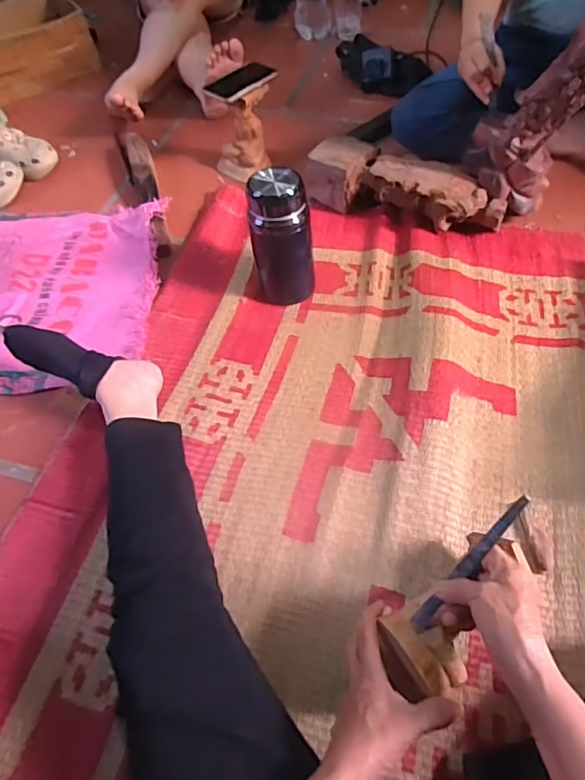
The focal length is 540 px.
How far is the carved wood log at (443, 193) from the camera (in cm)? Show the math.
Endpoints: (372, 162), (501, 226)
Physical size ≈ 27.4 cm
Size in the image = √((501 − 372)² + (226 − 162)²) = 144 px
Depth = focal length × physical size ÷ size in the image = 540 × 27.4 ÷ 144 = 102.8 cm
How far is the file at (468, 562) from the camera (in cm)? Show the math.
Endpoints: (528, 498), (415, 630)
Physical size ≈ 16.6 cm
Size in the image = √((528 − 415)² + (630 − 498)²) = 174 px
Depth = focal length × physical size ÷ size in the image = 540 × 16.6 ÷ 174 = 51.5 cm
